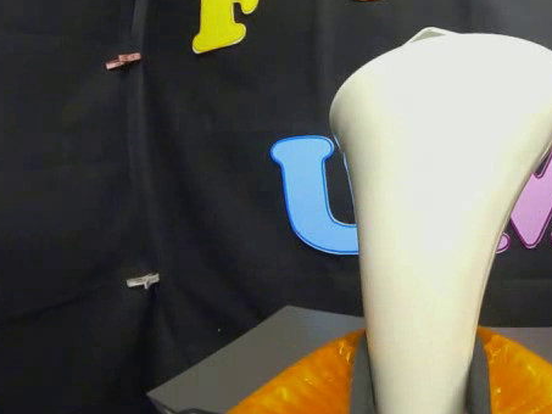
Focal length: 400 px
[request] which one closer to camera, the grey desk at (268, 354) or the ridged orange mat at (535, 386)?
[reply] the ridged orange mat
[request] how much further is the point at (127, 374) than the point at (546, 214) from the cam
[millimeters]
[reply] 506 mm
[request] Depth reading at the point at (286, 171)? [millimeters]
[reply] 991 mm
